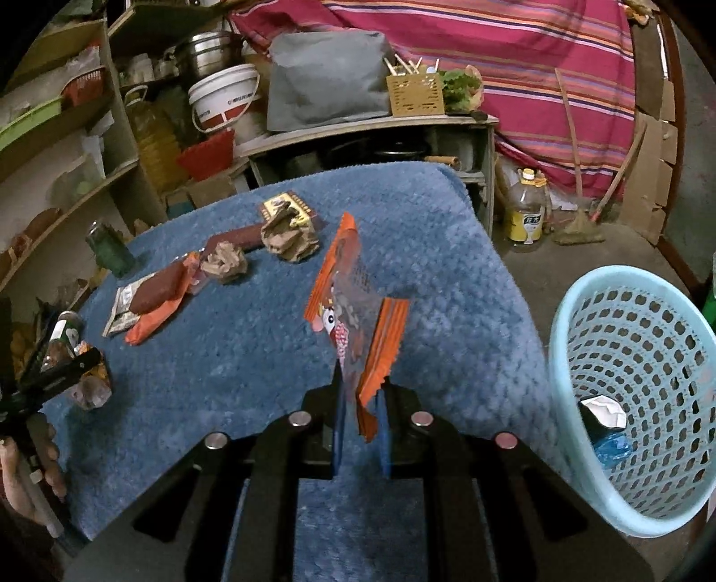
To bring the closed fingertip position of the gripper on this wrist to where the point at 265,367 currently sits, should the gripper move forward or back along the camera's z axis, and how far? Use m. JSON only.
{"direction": "forward", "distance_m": 0.059}

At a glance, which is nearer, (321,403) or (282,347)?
(321,403)

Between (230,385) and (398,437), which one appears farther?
(230,385)

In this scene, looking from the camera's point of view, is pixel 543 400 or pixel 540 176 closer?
pixel 543 400

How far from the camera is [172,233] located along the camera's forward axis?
446 mm

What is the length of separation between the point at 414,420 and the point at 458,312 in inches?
5.08

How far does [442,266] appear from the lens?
0.229 metres

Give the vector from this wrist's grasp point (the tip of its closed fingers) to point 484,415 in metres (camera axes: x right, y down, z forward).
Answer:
(0.068, 0.030, 0.001)

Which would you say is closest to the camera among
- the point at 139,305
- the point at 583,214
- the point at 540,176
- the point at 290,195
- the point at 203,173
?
the point at 139,305

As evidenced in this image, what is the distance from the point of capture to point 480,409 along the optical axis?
0.133 m

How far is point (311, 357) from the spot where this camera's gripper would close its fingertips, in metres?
0.069

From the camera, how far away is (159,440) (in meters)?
0.149

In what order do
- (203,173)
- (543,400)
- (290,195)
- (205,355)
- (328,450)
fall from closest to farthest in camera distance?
1. (328,450)
2. (543,400)
3. (205,355)
4. (290,195)
5. (203,173)

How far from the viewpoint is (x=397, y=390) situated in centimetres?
9.5

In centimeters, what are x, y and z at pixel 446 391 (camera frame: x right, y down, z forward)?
(5.0, 5.6, 14.7)

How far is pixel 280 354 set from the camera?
0.641 ft

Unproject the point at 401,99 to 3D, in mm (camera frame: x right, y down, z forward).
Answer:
(119, -546, 626)

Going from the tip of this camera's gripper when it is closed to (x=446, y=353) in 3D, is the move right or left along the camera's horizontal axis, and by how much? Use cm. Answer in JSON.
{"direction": "right", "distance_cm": 5.4}

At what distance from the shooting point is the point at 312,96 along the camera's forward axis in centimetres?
69.3

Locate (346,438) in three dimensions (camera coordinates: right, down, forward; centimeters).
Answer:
(-0.7, 8.0, 13.9)

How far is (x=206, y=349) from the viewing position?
214mm

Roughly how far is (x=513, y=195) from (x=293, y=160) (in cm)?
83.3

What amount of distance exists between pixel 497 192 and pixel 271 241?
1.026 metres

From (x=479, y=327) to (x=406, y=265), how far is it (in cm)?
8.9

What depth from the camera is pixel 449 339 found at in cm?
17.4

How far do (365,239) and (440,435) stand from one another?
0.235 m

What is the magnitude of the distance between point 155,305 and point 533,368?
1.213 ft
